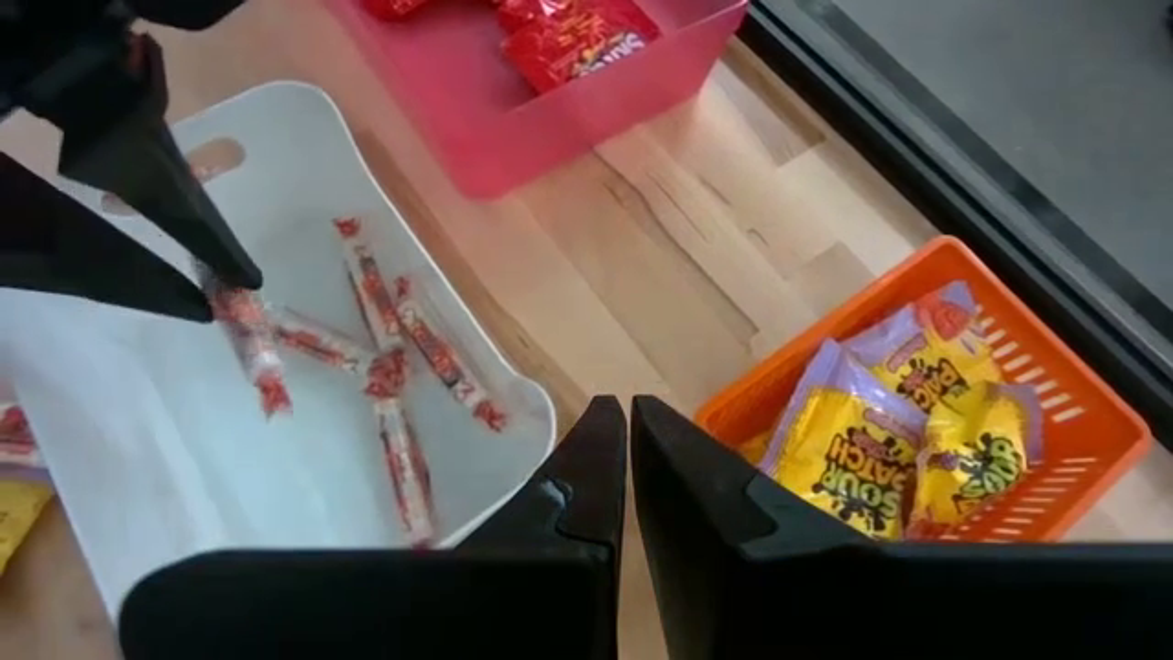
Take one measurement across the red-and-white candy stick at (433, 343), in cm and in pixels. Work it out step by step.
Physical size ≈ 8.2 cm
Opposite edges: (394, 289), (495, 429)
Size in the image = √((495 − 394)² + (429 − 289)²) = 173 px
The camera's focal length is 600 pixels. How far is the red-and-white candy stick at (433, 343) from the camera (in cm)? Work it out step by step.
Depth = focal length × physical size ÷ size in the image = 600 × 8.2 ÷ 173 = 28.4 cm
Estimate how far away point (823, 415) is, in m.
0.244
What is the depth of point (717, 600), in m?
0.063
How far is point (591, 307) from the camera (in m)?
0.300
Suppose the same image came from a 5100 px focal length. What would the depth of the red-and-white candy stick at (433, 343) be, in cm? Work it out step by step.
Depth = focal length × physical size ÷ size in the image = 5100 × 8.2 ÷ 173 = 241.7 cm
